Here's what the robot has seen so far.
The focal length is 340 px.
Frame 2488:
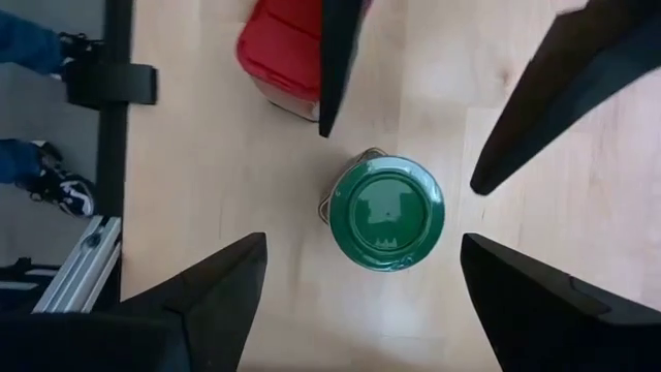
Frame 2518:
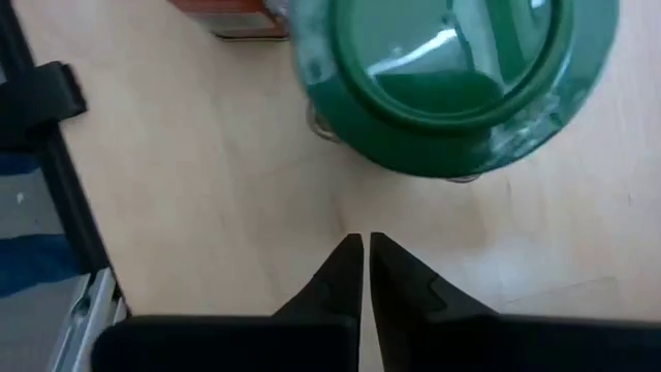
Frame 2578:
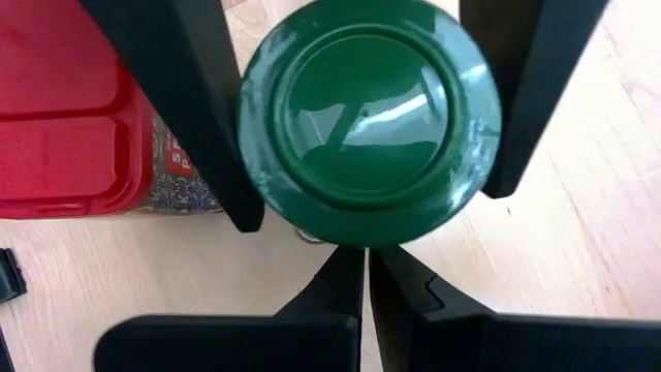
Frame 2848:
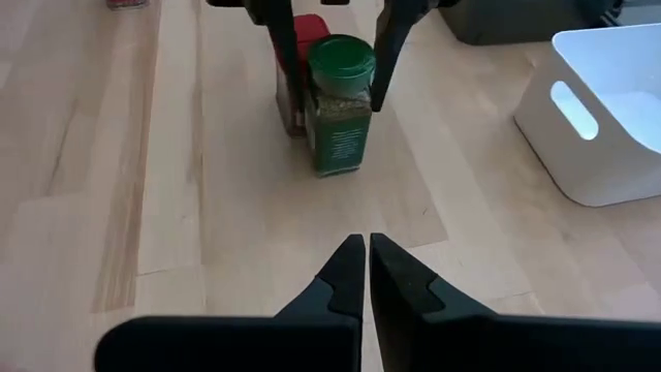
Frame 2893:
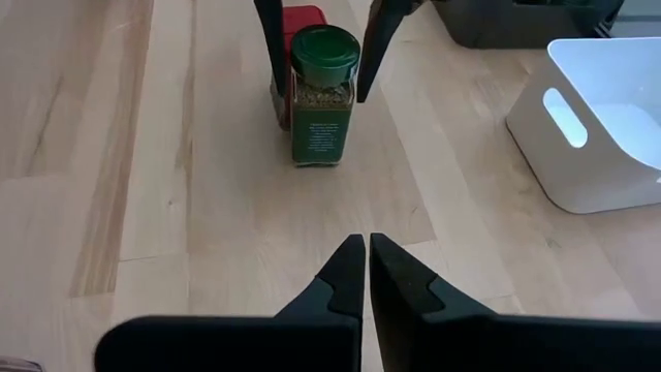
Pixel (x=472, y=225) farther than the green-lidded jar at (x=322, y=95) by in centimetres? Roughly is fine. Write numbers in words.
Six centimetres
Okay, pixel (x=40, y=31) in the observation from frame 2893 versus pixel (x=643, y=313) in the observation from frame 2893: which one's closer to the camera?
Pixel (x=643, y=313) in the observation from frame 2893
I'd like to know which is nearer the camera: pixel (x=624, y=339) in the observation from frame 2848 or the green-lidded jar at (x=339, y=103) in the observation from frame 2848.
Pixel (x=624, y=339) in the observation from frame 2848
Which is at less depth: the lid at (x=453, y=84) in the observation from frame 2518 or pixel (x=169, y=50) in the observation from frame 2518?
The lid at (x=453, y=84) in the observation from frame 2518
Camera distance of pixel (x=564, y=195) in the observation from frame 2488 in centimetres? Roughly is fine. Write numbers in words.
Twenty-four centimetres
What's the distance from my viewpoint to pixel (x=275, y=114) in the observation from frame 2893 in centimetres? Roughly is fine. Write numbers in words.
Thirty-two centimetres
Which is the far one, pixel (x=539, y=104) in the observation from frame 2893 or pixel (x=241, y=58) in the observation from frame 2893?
Pixel (x=241, y=58) in the observation from frame 2893
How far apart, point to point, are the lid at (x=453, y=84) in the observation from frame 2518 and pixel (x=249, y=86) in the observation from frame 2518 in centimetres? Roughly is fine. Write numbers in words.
Thirteen centimetres
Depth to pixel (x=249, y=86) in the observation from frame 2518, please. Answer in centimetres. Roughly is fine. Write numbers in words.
Sixteen centimetres
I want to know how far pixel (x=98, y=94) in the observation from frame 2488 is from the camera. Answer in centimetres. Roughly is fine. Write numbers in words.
Twenty-two centimetres
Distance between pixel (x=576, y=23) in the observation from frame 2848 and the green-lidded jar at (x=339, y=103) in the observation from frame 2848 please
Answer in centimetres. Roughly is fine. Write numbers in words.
Thirty-eight centimetres
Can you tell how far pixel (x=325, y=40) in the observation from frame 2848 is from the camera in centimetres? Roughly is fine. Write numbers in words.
Twenty-two centimetres
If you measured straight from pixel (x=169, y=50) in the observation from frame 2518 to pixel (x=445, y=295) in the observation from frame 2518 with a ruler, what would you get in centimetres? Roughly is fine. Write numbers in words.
Sixteen centimetres
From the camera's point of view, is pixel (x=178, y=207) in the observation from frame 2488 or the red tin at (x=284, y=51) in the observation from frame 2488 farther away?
Pixel (x=178, y=207) in the observation from frame 2488
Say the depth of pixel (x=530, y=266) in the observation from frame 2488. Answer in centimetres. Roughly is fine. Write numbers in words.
Eight centimetres
